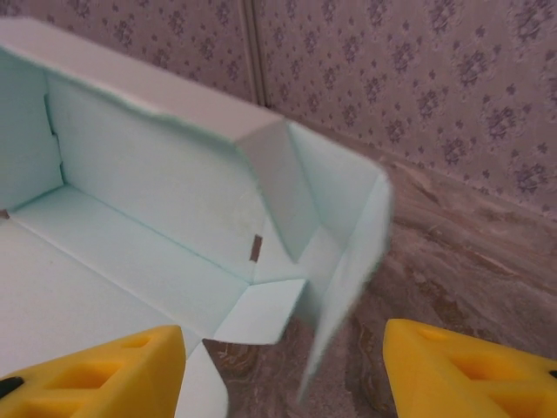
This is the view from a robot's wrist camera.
Q: Please identify which of the open paper box seen at x=157, y=192 and point x=336, y=154 is nearest the camera.
A: point x=336, y=154
Q: How distant is the open paper box seen at x=157, y=192 from point x=216, y=46, in centimetres?
A: approximately 72.9 cm
Q: Estimate the distance that separates point x=520, y=347 and point x=129, y=83. Use centimetres.
A: approximately 38.6 cm
Q: Compute the depth of point x=520, y=347 in camera coordinates. Use centimetres.
A: approximately 31.8 cm
Q: Going by depth from the camera, is point x=216, y=46 the nearer one relative to point x=258, y=178? True or false?
A: false
